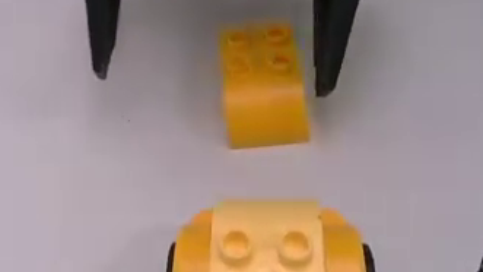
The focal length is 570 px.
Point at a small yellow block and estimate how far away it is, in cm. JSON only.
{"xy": [264, 103], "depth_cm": 22.0}
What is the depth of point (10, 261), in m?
0.208
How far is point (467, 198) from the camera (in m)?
0.203
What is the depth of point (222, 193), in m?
0.216
